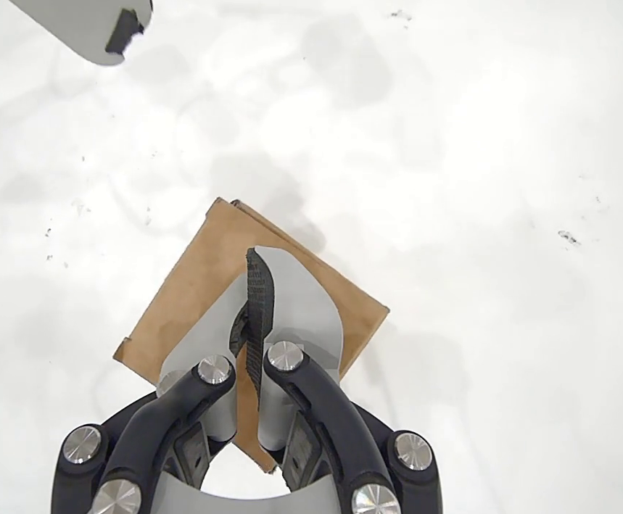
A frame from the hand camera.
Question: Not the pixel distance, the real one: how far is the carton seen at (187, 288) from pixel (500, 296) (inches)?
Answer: ~6.9 inches.

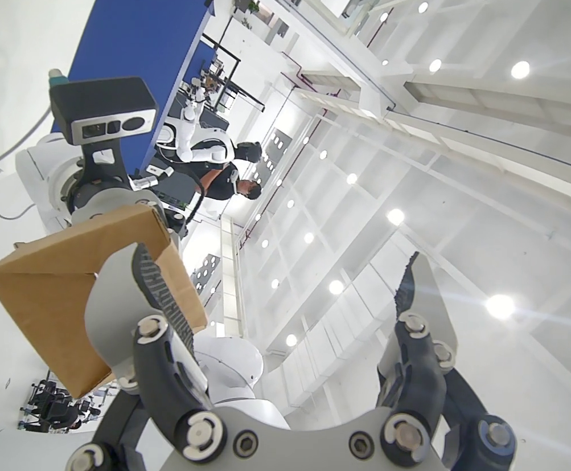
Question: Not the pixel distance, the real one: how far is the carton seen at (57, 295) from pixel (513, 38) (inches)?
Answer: ~232.8 inches.

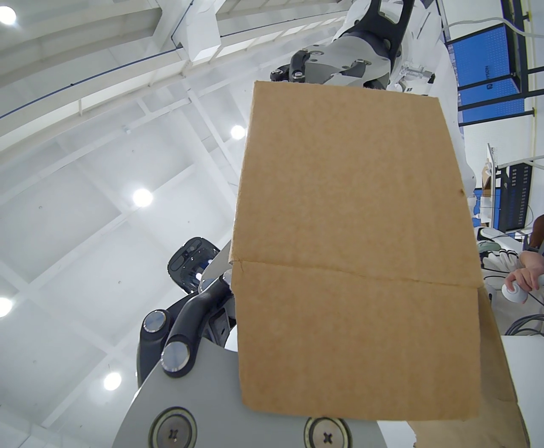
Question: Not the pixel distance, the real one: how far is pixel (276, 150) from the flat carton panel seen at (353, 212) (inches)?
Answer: ~1.2 inches.

